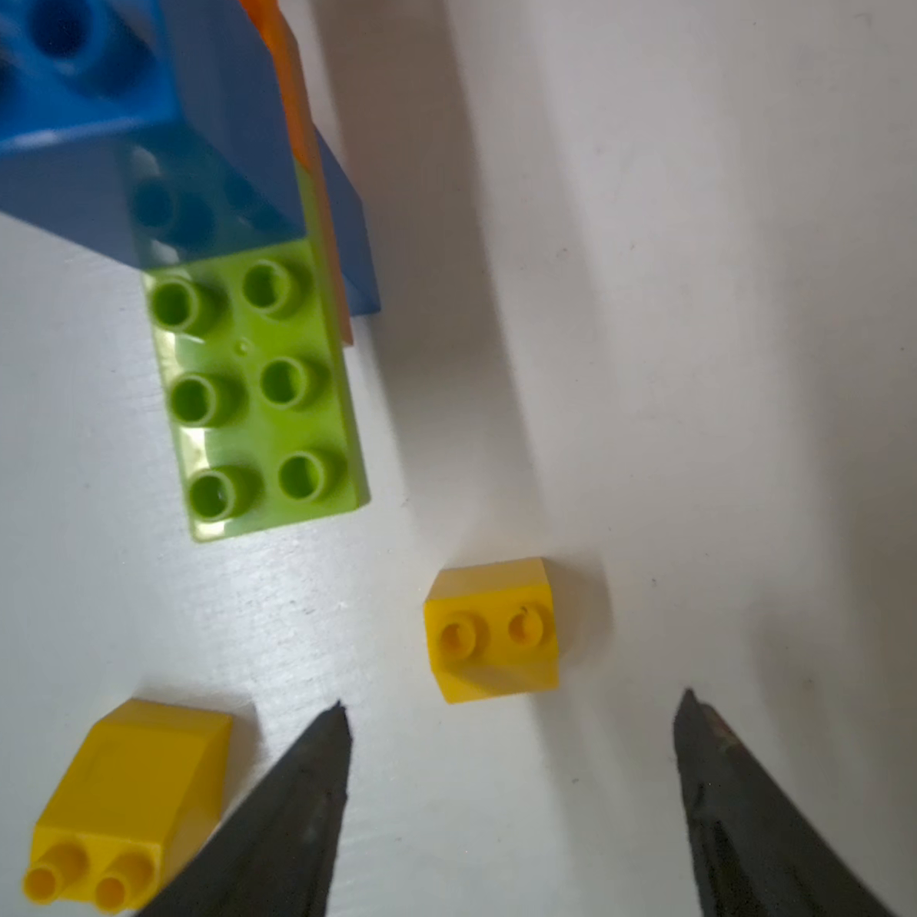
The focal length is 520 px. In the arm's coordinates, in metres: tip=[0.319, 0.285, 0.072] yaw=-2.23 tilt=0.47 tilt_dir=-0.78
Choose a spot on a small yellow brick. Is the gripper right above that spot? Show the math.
Small yellow brick: pixel (496, 630)
Going straight down, the gripper lands at: (493, 670)
Offset right in the picture ≈ 0.000 m
Offset up in the picture ≈ 0.009 m
Picture right, in the arm's axes = (cos(yaw), sin(yaw)) = (cos(-2.23), sin(-2.23)) = (-0.612, -0.790)
Picture up, in the arm's axes = (-sin(yaw), cos(yaw)) = (0.790, -0.612)
Move = offset right * picture right + offset up * picture up = 0.000 * (-0.612, -0.790) + 0.009 * (0.790, -0.612) = (0.007, -0.006) m
Goal = tip + move = (0.319, 0.285) + (0.007, -0.006) = (0.326, 0.279) m
Distance to move = sqrt(0.007^2 + (-0.006)^2) = 0.009 m
Lined up (within 0.02 m)? 0.009 < 0.02, so yes
